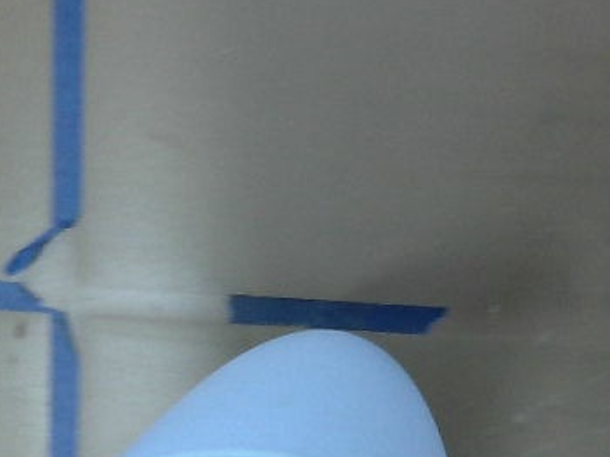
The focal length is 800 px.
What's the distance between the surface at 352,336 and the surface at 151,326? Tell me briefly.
About 7.2 cm.
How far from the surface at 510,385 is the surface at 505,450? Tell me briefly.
Best guess: 2.4 cm.
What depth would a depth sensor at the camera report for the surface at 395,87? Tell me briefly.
26.8 cm from the camera.
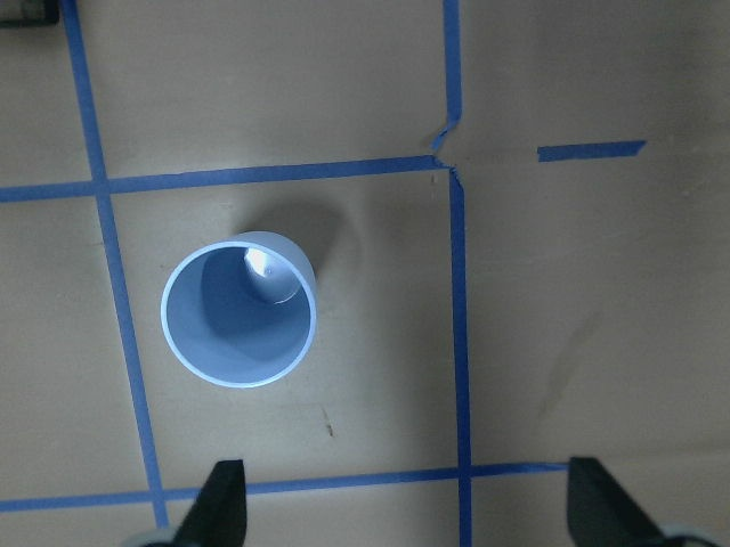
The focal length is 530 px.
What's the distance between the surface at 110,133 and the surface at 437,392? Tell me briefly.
About 29.2 cm.
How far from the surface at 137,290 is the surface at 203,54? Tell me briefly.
Best guess: 16.7 cm.
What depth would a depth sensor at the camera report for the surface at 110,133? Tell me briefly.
34.8 cm from the camera.
